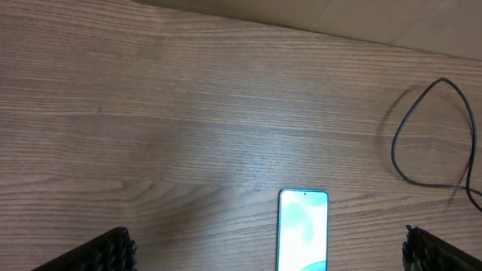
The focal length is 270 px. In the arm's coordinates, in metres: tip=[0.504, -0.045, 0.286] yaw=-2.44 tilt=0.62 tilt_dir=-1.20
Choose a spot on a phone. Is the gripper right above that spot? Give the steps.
Phone: pixel (303, 204)
Spot straight below the gripper: (214, 197)
Offset right in the image ~ 0.129 m
Offset up in the image ~ -0.010 m
Image right, in the arm's axes = (cos(yaw), sin(yaw)) = (cos(-2.44), sin(-2.44)) = (-0.764, -0.645)
Image up, in the arm's axes = (-sin(yaw), cos(yaw)) = (0.645, -0.764)
Move = offset right * image right + offset up * image up = 0.129 * (-0.764, -0.645) + (-0.010) * (0.645, -0.764) = (-0.105, -0.076) m
Goal = tip + move = (0.504, -0.045) + (-0.105, -0.076) = (0.399, -0.121) m
Length of the move = sqrt((-0.105)**2 + (-0.076)**2) = 0.130 m
Lined up (within 0.02 m)? 0.130 >= 0.02, so no
